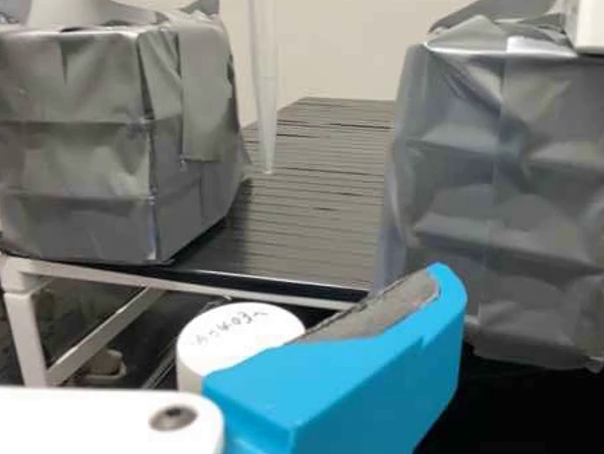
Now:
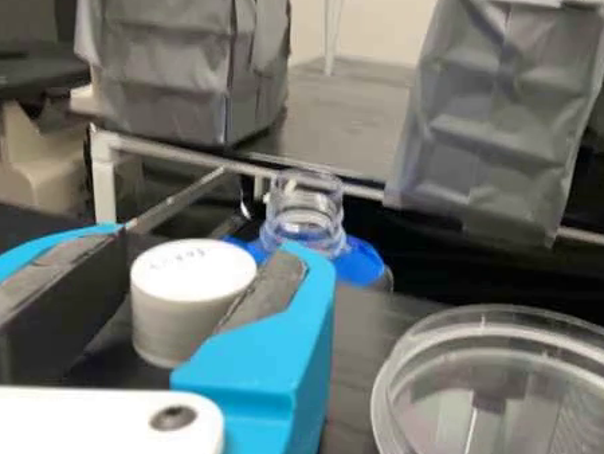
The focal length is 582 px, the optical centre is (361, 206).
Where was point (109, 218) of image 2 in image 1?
[35, 355]
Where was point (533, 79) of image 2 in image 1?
[548, 160]
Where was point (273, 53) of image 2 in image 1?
[214, 132]
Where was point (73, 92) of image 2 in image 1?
out of view
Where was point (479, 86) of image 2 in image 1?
[475, 173]
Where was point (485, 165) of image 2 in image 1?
[495, 275]
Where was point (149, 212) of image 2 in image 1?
[93, 331]
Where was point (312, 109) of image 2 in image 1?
[280, 180]
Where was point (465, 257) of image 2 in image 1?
hidden
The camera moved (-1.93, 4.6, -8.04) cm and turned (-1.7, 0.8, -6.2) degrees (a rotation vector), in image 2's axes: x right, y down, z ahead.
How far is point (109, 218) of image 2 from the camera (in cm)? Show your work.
Same point in image 1: (35, 355)
Lens distortion: small
Corrected for the turn = (35, 355) rotated by (1.7, -0.8, 6.2) degrees = (13, 301)
Disparity in x = 13 - 109 = -96 px
Pixels from centre = 13 - 361 = -348 px
Depth = (focal length · move right - pixels from centre · move ahead) / disparity = (582 · (-1.93) - (-348) · (-8.04)) / (-96) = (-1123.26 - 2797.92) / (-96) = -3921.18 / (-96) = 40.8 cm
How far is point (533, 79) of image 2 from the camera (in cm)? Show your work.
Same point in image 1: (548, 160)
Lens distortion: small
Corrected for the turn = (548, 160) rotated by (1.7, -0.8, 6.2) degrees = (544, 163)
Disparity in y = 163 - 79 = 84 px
Pixels from centre = 163 - 206 = -43 px
Depth = (focal length · move down - pixels from centre · move ahead) / disparity = (582 · 4.6 - (-43) · (-8.04)) / 84 = (2677.2 - 345.72) / 84 = 2331.48 / 84 = 27.8 cm
